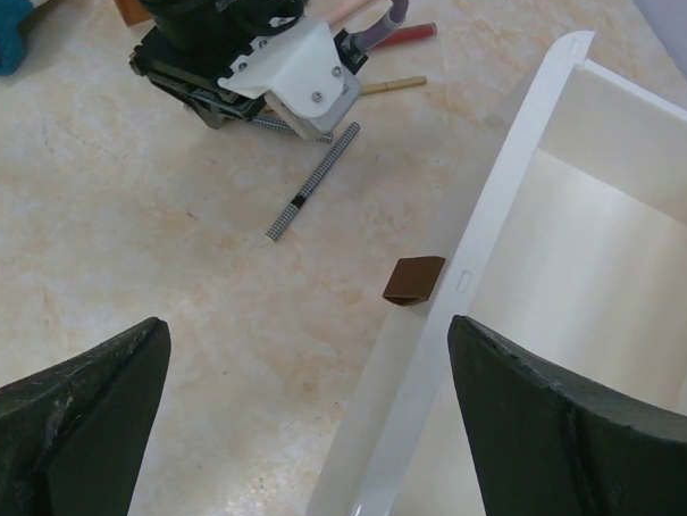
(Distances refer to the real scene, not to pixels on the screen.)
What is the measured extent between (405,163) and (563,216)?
0.19 m

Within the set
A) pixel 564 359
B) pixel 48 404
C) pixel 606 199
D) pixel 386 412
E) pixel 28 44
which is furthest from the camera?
pixel 28 44

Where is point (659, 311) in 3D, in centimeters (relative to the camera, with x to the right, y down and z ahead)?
(17.4, 3.0, 27.7)

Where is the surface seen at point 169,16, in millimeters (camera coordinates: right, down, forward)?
(-99, -137, 273)

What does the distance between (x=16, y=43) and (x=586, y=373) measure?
0.47 metres

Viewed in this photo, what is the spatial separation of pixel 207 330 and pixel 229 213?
9.8cm

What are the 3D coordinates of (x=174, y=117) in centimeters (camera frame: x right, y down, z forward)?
(-14.5, -12.0, 41.2)

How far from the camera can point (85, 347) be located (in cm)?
36.8

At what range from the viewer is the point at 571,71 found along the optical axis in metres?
0.22

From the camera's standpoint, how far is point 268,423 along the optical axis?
38.4 cm

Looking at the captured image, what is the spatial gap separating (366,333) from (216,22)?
25.6cm

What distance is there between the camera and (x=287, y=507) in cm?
37.6

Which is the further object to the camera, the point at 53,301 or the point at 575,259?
the point at 53,301

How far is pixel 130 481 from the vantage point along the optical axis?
0.373 feet

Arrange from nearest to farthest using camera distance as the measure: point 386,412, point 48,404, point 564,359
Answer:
point 48,404, point 386,412, point 564,359

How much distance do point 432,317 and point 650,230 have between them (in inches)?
6.96

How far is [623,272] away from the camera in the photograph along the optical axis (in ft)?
0.92

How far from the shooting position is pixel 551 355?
262 millimetres

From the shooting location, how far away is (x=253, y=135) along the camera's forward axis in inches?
16.66

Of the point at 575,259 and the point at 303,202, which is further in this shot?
the point at 303,202

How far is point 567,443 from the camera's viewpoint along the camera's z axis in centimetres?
8.2

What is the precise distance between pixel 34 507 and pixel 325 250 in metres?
0.35

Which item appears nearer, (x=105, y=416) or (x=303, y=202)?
(x=105, y=416)
